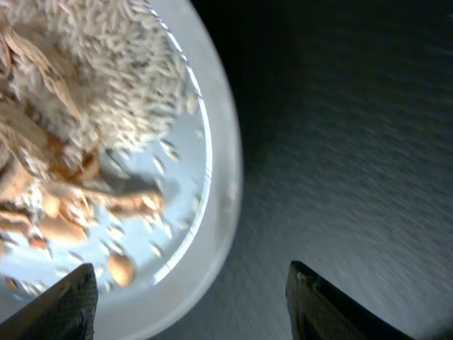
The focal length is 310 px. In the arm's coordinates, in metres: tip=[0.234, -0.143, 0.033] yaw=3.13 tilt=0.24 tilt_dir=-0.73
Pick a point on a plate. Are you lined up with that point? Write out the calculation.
Plate: pixel (177, 245)
Spot straight below the gripper: (208, 224)
Gap right in the image ≈ -0.014 m
Gap up in the image ≈ -0.012 m
Image right, in the arm's axes = (cos(yaw), sin(yaw)) = (cos(3.13), sin(3.13)) = (-1.000, 0.012)
Image up, in the arm's axes = (-sin(yaw), cos(yaw)) = (-0.012, -1.000)
Move = gap right · image right + gap up · image up = -0.014 · (-1.000, 0.012) + (-0.012) · (-0.012, -1.000) = (0.014, 0.012) m
Target = tip + move = (0.234, -0.143) + (0.014, 0.012) = (0.248, -0.131) m
Distance to move = √(0.014² + 0.012²) = 0.018 m
Lined up (within 0.02 m)? 0.018 < 0.02, so yes
